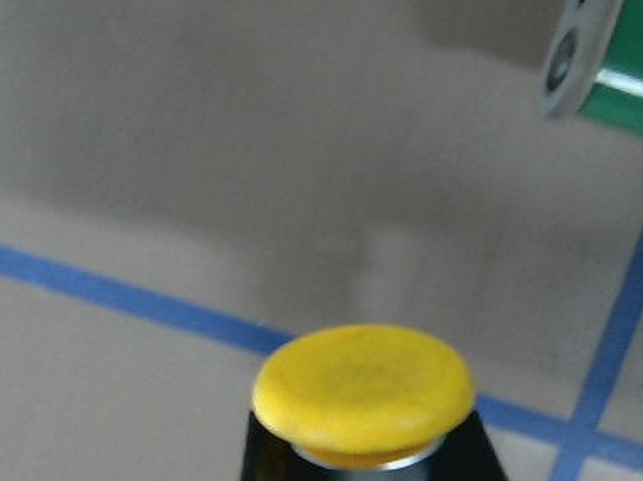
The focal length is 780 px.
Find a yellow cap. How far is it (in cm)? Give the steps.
Location: (364, 394)
Opposite edges: (256, 413), (470, 377)
Size in pixels = sqrt((470 - 256)^2 + (413 - 377)^2) = 217 px
True size ≈ 4.2 cm
Depth = focal length * true size / size in pixels = 780 * 4.2 / 217 = 15.1 cm
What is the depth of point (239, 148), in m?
0.26
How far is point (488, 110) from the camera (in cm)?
25.3
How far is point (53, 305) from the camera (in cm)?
26.1
